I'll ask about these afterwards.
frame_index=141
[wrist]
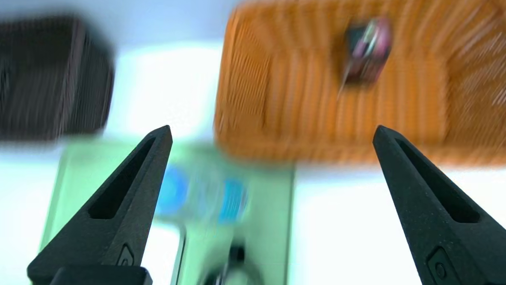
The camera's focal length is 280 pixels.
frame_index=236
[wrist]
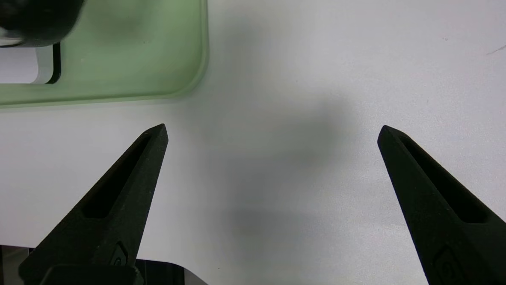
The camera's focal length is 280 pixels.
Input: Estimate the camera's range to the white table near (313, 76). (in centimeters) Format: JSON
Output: {"result_cm": 20.5}
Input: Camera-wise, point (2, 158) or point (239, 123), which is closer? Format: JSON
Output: {"result": "point (239, 123)"}
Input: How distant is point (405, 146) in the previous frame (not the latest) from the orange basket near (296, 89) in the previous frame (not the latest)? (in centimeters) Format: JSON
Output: {"result_cm": 28.9}
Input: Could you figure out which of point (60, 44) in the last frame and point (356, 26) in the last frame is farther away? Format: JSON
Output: {"result": "point (60, 44) in the last frame"}
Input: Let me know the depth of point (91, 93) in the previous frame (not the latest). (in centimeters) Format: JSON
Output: {"result_cm": 40.5}
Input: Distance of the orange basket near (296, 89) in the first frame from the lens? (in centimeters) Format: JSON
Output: {"result_cm": 38.2}
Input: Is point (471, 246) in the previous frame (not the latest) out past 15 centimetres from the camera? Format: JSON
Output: {"result": false}
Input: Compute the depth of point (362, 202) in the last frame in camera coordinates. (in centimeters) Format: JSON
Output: {"result_cm": 20.2}
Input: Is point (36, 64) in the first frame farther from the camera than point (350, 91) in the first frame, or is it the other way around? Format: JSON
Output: {"result": "point (36, 64) in the first frame"}
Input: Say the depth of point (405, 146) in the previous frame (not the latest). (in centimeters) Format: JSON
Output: {"result_cm": 10.4}
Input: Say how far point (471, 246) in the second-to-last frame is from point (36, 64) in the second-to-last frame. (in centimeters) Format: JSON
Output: {"result_cm": 65.8}
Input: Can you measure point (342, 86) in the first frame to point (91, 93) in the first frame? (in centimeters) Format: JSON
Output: {"result_cm": 36.0}
